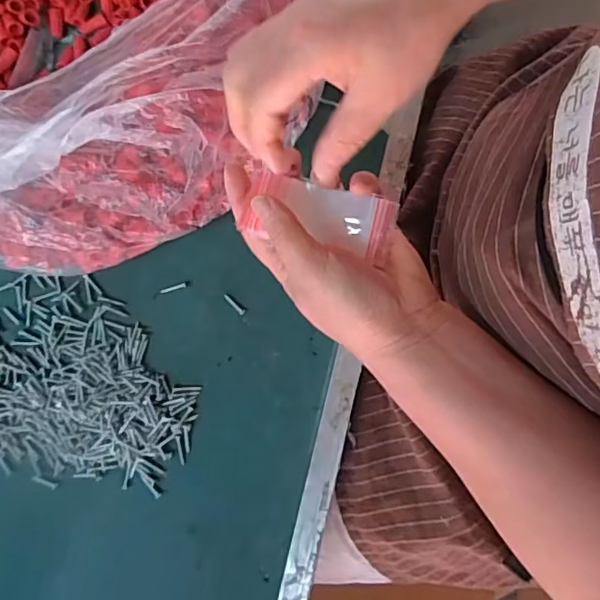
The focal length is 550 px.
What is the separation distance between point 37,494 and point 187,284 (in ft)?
0.589

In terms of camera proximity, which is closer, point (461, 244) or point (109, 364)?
point (461, 244)

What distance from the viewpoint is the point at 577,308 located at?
248 mm

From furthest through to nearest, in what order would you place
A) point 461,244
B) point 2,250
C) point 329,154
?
1. point 2,250
2. point 461,244
3. point 329,154

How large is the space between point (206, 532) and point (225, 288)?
0.173 metres

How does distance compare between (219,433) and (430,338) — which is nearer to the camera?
(430,338)

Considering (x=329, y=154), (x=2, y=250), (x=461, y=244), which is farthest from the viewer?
(x=2, y=250)

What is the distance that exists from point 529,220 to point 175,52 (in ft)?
0.811

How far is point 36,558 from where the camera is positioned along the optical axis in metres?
0.433

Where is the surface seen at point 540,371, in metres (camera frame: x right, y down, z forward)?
(0.135, 0.036, 0.306)

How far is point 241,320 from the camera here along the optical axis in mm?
426

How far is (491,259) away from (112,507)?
0.316m

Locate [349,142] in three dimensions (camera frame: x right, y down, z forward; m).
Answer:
(0.028, -0.086, 0.286)

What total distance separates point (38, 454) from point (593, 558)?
361 millimetres

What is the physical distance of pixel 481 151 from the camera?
1.162 ft

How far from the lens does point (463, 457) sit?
30.3cm

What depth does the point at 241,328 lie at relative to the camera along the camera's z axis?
0.426 meters

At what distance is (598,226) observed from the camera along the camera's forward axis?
22.3cm

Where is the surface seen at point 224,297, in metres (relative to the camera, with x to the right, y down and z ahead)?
(-0.055, -0.007, 0.429)

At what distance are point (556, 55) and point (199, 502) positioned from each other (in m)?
0.425

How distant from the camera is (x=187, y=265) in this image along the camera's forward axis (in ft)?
1.422

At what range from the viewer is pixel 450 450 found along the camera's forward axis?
31.0 cm
